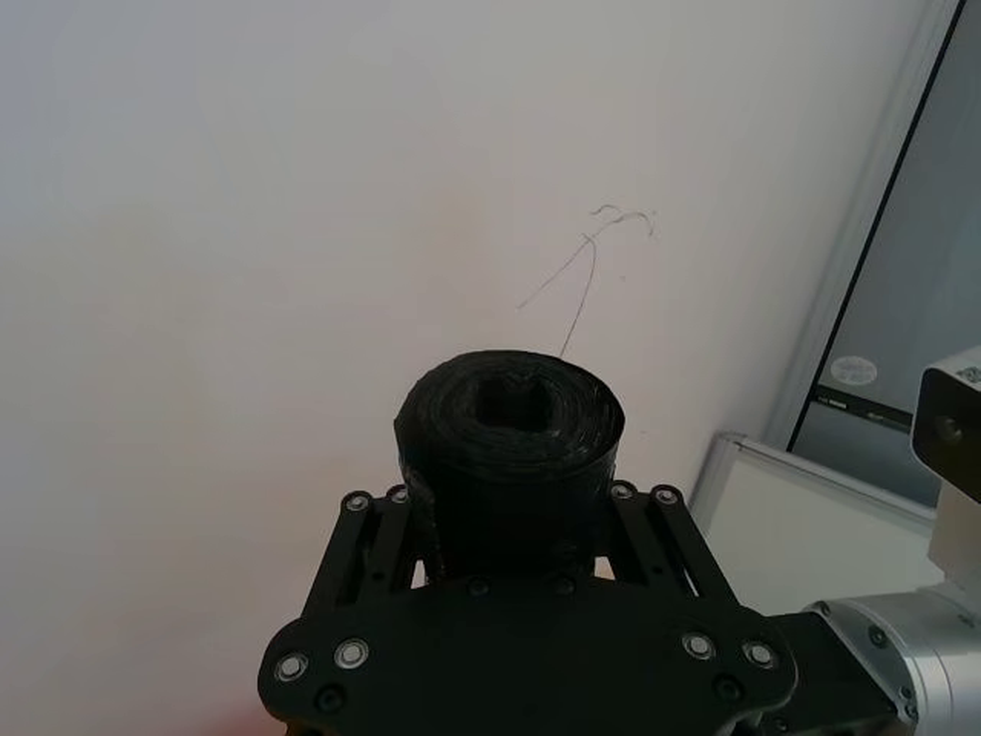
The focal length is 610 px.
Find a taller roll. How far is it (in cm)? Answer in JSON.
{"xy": [485, 512], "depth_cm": 13.0}
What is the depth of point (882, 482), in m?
0.88
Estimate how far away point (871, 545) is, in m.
0.70
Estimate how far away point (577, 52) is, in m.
0.38
